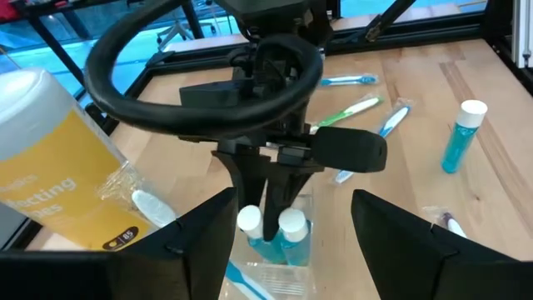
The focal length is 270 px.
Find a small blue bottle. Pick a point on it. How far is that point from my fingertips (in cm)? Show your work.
Where the fingertips would meet: at (294, 200), depth ≈ 11.0 cm
Small blue bottle: at (295, 225), depth ≈ 22.1 cm
Ahead = object depth − fingertip depth = 22.1 − 11.0 = 11.1 cm
Right of the fingertips ≈ 1.1 cm
Down from the fingertips ≈ 4.0 cm
Straight-line distance = √(ahead² + right² + down²) = √(11.1² + 1.1² + 4.0²) = 11.8 cm
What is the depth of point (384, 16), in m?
0.504
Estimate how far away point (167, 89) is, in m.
0.612
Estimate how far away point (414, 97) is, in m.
0.433
